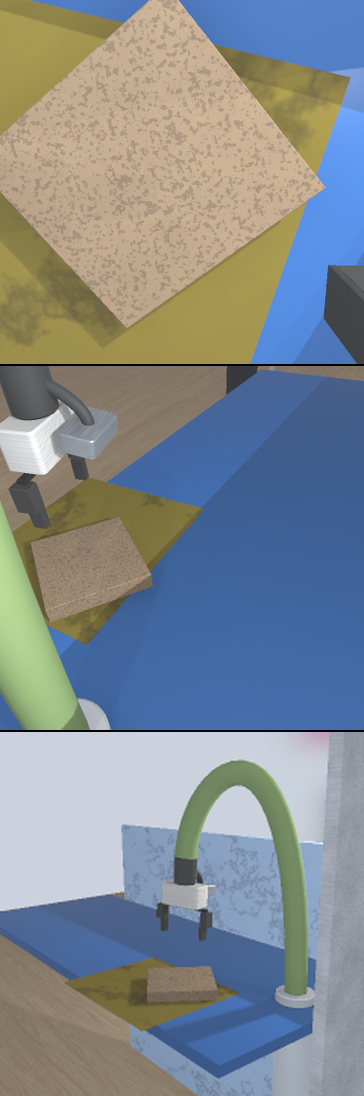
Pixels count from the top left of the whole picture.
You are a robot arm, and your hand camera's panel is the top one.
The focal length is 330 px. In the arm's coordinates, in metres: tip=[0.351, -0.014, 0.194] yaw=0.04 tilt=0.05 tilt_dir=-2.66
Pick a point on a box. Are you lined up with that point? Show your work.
Box: pixel (148, 162)
Spot straight below the gripper: (161, 179)
Gap right in the image ≈ -0.008 m
Gap up in the image ≈ 0.010 m
Image right, in the arm's axes = (cos(yaw), sin(yaw)) = (cos(0.04), sin(0.04)) = (0.999, 0.040)
Image up, in the arm's axes = (-sin(yaw), cos(yaw)) = (-0.040, 0.999)
Move = gap right * image right + gap up * image up = -0.008 * (0.999, 0.040) + 0.010 * (-0.040, 0.999) = (-0.008, 0.010) m
Goal = tip + move = (0.351, -0.014) + (-0.008, 0.010) = (0.343, -0.004) m
Distance to move = sqrt((-0.008)^2 + 0.010^2) = 0.013 m
Lined up (within 0.02 m)? 0.013 < 0.02, so yes
